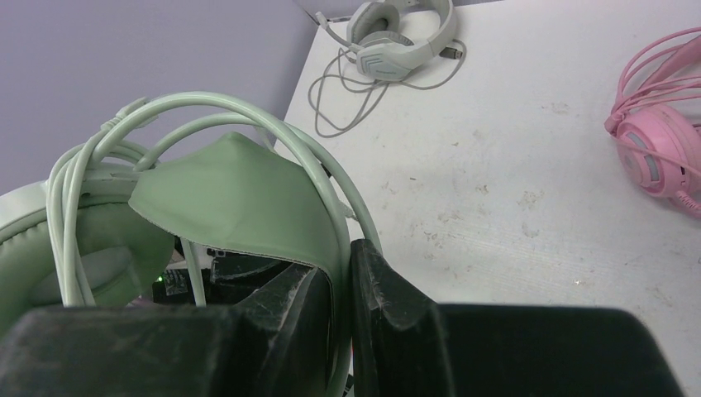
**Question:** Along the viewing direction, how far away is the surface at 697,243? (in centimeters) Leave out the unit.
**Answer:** 40.2

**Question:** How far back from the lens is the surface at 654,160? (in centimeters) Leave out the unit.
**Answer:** 37.7

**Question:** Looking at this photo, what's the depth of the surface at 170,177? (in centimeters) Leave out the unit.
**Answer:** 12.2

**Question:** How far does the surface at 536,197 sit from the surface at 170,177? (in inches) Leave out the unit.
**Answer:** 20.1

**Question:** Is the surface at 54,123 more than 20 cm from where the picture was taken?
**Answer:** yes

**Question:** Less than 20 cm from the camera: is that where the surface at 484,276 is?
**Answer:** no

